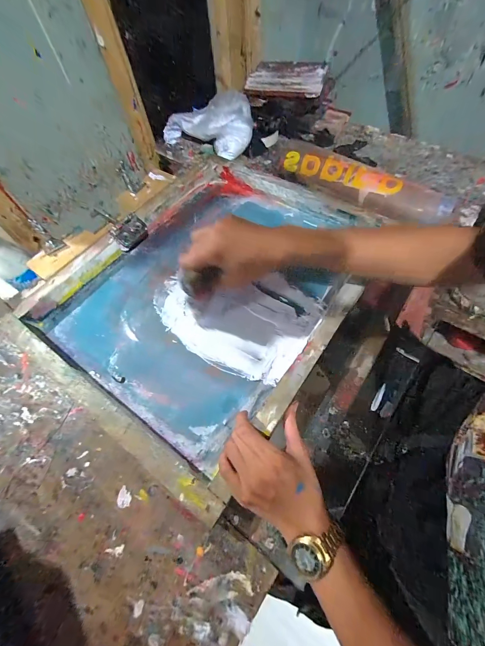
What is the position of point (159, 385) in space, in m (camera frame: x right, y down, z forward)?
(-0.124, 0.095, 0.398)

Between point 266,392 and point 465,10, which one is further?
point 465,10

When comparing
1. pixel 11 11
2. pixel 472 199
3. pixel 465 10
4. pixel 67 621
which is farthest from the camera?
pixel 465 10

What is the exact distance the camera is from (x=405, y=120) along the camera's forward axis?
76.6 centimetres

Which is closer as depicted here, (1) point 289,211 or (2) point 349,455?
(2) point 349,455

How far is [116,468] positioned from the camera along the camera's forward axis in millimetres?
349

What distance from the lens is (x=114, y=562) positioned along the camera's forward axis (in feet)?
0.982

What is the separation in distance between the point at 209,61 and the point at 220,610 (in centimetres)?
114.6

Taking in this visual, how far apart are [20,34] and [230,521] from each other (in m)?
0.761

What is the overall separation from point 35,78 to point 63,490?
0.647 m

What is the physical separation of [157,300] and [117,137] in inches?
16.35

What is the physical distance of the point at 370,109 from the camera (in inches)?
34.29

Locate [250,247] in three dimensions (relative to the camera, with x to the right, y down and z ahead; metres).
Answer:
(0.010, -0.094, 0.335)

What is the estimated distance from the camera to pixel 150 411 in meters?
0.379

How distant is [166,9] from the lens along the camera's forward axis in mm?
648

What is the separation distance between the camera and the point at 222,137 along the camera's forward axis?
2.107ft

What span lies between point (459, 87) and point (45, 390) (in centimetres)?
114.4

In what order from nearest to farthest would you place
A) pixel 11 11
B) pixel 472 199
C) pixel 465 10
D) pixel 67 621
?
pixel 67 621, pixel 11 11, pixel 472 199, pixel 465 10

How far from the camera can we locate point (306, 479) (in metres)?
0.283

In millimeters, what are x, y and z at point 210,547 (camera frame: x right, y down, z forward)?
(-36, 260, 303)

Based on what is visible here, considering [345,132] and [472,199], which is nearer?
[472,199]

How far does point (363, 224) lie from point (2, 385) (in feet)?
2.169

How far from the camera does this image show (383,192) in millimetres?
484
